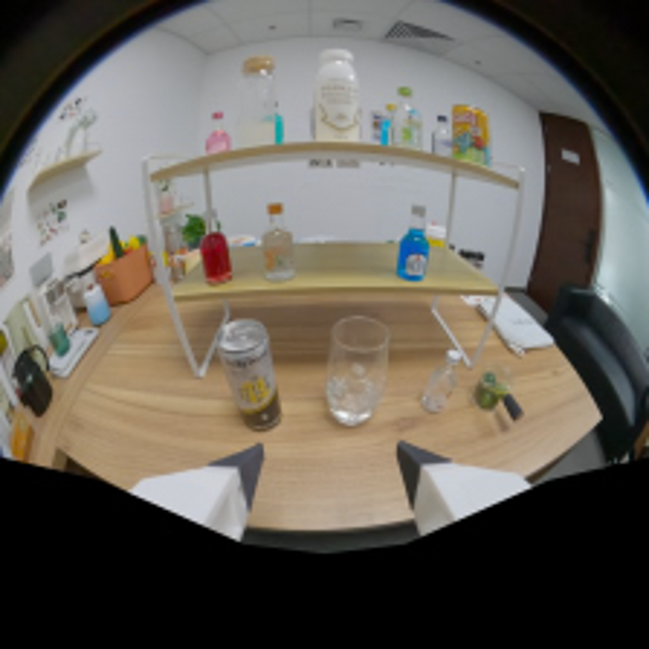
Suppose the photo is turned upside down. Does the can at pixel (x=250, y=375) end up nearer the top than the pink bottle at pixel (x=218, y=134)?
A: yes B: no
A
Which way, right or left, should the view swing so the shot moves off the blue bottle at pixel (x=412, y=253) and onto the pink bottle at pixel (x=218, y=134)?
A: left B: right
A
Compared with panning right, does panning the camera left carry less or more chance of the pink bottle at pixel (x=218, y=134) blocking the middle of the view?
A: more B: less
A
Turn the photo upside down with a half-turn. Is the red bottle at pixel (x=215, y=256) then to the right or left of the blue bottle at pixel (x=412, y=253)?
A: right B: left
A
